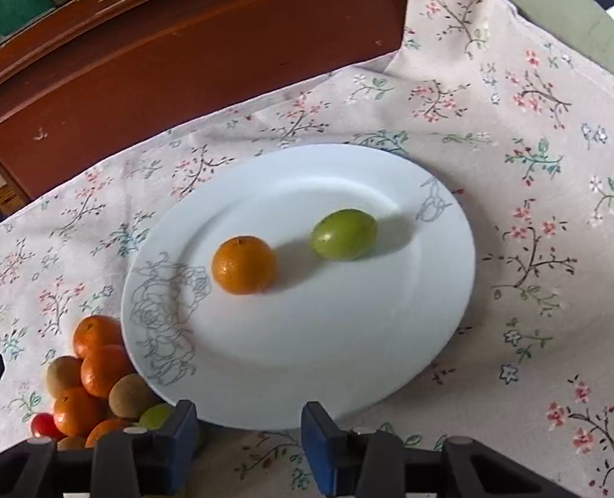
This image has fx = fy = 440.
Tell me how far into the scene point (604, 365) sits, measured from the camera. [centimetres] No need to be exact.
~17 cm

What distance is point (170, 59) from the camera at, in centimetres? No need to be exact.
~34 cm

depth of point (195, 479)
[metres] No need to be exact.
~0.19 m

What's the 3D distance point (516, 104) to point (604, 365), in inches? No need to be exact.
~7 in

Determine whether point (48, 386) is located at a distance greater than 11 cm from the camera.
yes

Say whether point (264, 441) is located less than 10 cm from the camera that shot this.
no

